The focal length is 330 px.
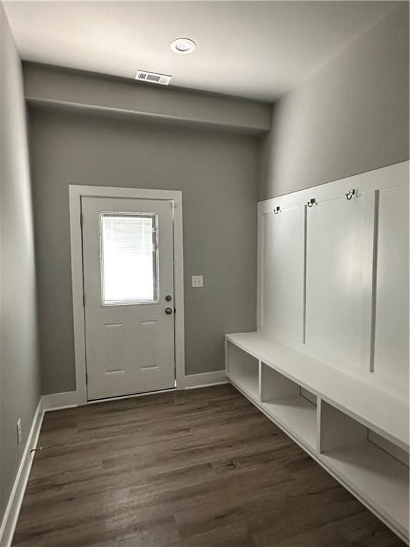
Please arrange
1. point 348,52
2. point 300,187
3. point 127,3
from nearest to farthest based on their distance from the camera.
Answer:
point 127,3 < point 348,52 < point 300,187

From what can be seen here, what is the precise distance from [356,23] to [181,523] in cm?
323

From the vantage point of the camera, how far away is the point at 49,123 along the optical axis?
2.97 m

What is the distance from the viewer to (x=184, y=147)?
3.42 m

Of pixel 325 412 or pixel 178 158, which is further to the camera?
pixel 178 158

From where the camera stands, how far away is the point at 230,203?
11.9ft

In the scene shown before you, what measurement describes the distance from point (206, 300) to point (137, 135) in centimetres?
182

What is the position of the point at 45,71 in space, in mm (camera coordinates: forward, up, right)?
(2701, 1649, -1300)

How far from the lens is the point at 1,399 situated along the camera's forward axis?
1.71 metres

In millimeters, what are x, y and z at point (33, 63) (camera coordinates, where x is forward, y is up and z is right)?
(2621, 1668, -1363)

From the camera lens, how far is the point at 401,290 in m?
2.04

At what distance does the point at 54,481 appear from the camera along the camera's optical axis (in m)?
2.14

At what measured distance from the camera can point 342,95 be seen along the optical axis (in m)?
2.51

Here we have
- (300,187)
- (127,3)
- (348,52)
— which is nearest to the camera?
(127,3)

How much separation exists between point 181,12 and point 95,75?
1.11 metres

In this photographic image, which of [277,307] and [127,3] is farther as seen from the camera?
[277,307]

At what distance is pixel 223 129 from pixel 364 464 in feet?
10.2

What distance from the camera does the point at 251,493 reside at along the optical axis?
6.64ft

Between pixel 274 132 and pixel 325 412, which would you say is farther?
pixel 274 132

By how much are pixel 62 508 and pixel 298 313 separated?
7.47 ft

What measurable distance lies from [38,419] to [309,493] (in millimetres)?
2197

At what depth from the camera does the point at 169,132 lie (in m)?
3.35

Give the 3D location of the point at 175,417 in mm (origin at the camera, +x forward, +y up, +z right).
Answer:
(2967, -1287, -265)
